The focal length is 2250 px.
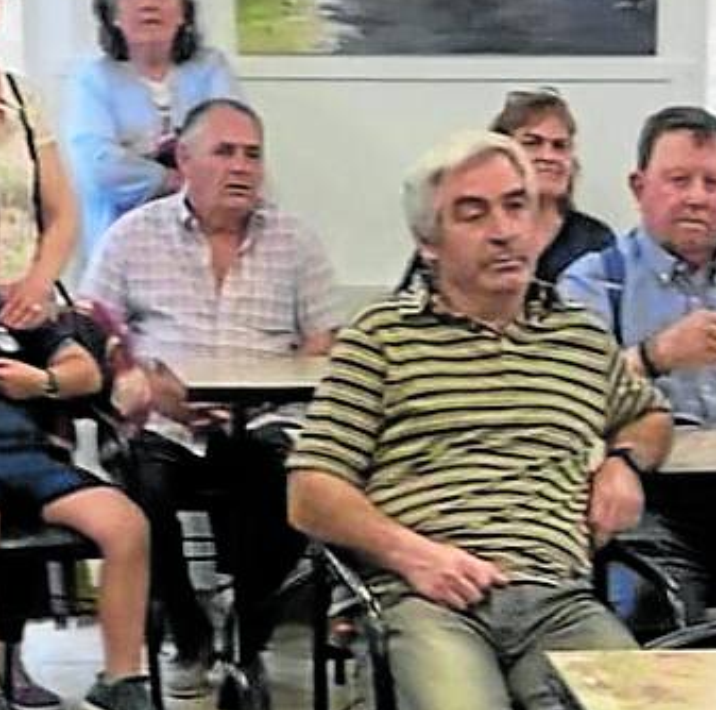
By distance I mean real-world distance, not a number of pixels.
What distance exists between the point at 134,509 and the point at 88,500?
90 millimetres

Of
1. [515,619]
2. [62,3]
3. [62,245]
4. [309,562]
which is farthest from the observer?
[62,3]

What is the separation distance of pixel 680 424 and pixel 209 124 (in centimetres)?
122

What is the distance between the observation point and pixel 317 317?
479 cm

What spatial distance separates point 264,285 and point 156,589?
0.69 m

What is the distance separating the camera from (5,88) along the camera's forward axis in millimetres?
4763

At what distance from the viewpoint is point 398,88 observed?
20.5 ft

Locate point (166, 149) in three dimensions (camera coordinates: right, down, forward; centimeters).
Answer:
(-45, -48, 531)

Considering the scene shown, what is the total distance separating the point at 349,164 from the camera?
629 centimetres

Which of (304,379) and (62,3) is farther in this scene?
(62,3)

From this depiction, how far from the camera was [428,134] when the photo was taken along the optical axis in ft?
20.6

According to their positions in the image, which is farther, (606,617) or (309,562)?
(309,562)

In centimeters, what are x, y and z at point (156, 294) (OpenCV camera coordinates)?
(-42, -13, 473)

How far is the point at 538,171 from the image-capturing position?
470 centimetres

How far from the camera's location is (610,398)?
11.2ft

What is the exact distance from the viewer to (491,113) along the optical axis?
6.27m

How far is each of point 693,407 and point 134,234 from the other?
1260mm

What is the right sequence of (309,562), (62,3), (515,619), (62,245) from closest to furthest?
(515,619) → (309,562) → (62,245) → (62,3)

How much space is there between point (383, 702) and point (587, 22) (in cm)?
364

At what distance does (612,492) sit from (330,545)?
1.42 feet

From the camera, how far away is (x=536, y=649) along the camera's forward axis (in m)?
3.16

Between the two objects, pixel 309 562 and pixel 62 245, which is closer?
pixel 309 562

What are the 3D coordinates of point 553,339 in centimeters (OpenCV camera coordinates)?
(29, -2, 336)
